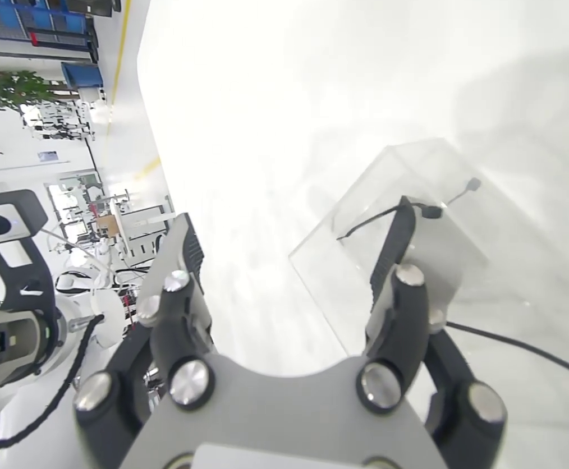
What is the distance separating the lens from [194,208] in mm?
390

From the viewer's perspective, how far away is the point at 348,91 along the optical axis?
12.8 centimetres

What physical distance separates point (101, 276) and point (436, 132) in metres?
2.832

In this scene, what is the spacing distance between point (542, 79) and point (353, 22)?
84 mm

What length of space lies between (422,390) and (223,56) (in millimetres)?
289

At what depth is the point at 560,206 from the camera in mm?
83

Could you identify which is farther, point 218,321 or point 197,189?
point 218,321

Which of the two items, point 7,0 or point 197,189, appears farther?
point 7,0

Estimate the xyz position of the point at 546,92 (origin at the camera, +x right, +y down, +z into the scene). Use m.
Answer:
(0.085, -0.046, 0.075)

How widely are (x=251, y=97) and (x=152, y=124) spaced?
337 mm

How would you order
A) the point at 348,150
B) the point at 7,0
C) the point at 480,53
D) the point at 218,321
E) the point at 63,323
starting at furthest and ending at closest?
the point at 7,0, the point at 218,321, the point at 63,323, the point at 348,150, the point at 480,53

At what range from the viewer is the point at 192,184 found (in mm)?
367

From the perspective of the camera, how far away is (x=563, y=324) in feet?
0.312

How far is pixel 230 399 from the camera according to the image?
0.192ft

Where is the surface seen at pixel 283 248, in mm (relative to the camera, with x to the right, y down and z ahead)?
(-1, 11, 227)

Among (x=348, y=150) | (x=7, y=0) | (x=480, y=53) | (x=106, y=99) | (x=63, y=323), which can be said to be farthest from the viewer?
(x=106, y=99)

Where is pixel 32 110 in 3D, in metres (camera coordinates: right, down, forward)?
(-4.171, -2.070, 3.984)

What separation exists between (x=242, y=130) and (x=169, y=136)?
23.0cm

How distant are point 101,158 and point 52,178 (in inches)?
32.66

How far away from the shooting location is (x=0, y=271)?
220mm

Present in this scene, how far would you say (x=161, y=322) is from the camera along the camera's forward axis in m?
0.077

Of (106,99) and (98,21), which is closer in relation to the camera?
(98,21)

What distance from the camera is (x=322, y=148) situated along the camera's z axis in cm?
15.5
